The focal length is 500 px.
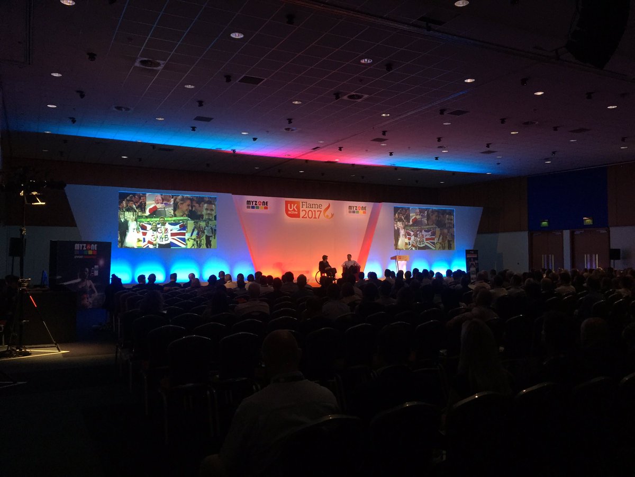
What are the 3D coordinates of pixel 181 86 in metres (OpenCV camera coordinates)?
(-2.62, -2.92, 9.65)

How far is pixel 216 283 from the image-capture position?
10.5m

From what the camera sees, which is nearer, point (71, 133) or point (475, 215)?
point (71, 133)

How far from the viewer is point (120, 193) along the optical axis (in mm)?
16719

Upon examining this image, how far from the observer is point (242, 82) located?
31.0 feet

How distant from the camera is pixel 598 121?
40.4 feet

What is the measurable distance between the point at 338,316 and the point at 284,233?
1310 centimetres

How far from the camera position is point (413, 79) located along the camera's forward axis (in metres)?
9.30

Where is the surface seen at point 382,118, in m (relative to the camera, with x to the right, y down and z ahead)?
(1.56, -2.89, 12.09)

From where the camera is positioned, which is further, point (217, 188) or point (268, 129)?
point (217, 188)

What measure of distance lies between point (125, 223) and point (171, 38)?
10.6 metres

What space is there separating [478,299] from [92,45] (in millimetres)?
6661

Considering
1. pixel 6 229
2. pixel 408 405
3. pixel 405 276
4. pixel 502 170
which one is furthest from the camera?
pixel 502 170

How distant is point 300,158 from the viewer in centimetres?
1730

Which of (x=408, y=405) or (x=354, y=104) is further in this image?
(x=354, y=104)

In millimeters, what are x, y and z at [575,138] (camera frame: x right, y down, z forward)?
(7248, -2817, 14094)

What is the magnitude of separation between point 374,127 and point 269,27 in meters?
6.23

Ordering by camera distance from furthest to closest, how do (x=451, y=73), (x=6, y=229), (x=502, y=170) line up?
(x=502, y=170) > (x=6, y=229) > (x=451, y=73)

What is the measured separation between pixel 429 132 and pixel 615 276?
5.70 m

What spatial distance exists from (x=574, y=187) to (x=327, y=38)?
1605 centimetres

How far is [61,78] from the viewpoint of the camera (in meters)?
9.05

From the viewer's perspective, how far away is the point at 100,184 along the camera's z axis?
18188 millimetres

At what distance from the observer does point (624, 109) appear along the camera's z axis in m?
11.3
